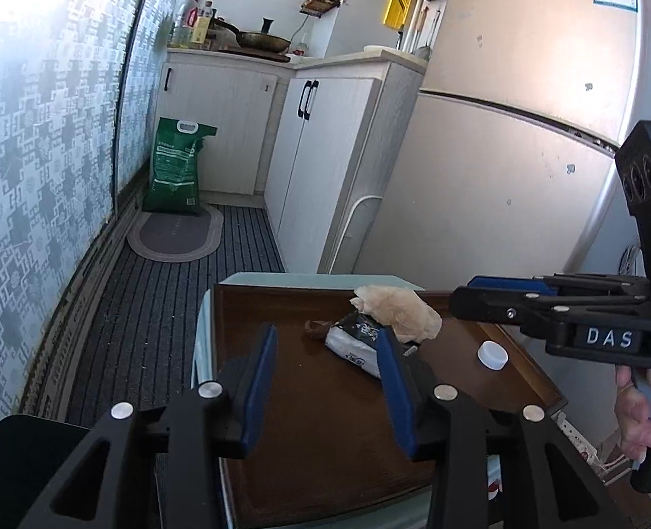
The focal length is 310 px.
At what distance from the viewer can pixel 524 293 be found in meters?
0.129

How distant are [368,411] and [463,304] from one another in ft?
0.299

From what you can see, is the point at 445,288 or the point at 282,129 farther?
the point at 282,129

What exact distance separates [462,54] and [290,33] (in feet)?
4.899

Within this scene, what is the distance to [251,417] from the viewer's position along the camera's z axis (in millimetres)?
74

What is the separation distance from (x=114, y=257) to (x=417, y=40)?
1574 mm

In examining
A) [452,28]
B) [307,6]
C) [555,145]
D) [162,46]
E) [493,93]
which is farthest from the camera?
[307,6]

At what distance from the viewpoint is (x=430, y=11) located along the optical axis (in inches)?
40.78

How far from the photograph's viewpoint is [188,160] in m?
1.184

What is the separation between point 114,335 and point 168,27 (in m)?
1.347

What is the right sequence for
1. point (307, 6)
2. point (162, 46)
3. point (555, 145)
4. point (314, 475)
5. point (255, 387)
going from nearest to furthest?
1. point (255, 387)
2. point (314, 475)
3. point (555, 145)
4. point (162, 46)
5. point (307, 6)

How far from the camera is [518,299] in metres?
0.129

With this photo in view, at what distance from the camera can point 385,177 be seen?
618 millimetres

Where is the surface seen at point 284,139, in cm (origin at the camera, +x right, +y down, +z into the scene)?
(-16.8, -50.6, 117.4)

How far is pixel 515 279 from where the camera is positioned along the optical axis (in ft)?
0.538

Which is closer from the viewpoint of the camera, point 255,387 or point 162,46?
point 255,387

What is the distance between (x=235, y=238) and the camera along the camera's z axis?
1208mm

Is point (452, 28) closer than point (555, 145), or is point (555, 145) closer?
point (555, 145)

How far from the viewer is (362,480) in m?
0.138

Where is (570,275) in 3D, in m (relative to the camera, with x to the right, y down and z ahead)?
(0.163, 0.009, 0.157)

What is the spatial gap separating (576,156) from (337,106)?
57.5 centimetres

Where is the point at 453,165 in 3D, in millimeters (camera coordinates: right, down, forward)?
(192, -146, 416)

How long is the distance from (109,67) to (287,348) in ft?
2.738
